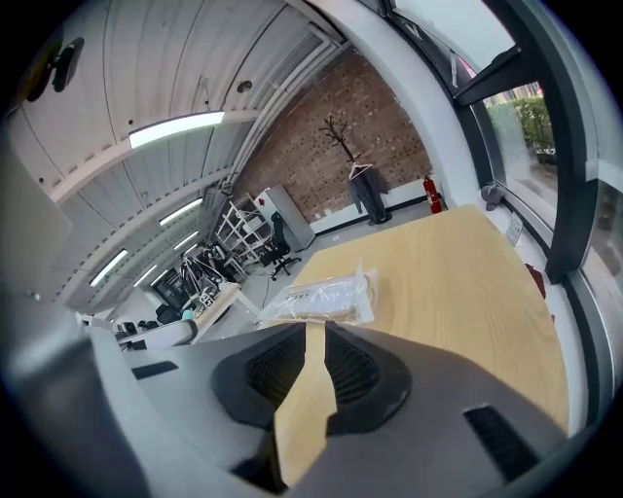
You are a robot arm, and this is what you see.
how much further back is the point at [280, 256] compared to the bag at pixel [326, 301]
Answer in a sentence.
From the viewpoint, the point at [280, 256] is farther than the bag at pixel [326, 301] by approximately 8.1 feet.
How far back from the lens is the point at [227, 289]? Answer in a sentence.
The camera sees the point at [227, 289] at a depth of 3.4 feet.
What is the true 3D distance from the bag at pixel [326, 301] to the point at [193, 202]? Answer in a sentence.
The segment joining the bag at pixel [326, 301] and the point at [193, 202] has a length of 13.9 feet.
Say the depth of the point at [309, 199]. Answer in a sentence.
The picture puts the point at [309, 199] at a depth of 10.1 feet.
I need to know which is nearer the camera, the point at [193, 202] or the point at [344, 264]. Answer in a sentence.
Comparing the point at [193, 202] and the point at [344, 264], the smaller distance from the camera belongs to the point at [344, 264].
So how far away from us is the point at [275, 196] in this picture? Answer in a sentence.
Looking through the camera, the point at [275, 196] is about 9.5 feet away.
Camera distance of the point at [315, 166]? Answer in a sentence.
The distance from the camera to the point at [315, 166] is 8.3 feet.
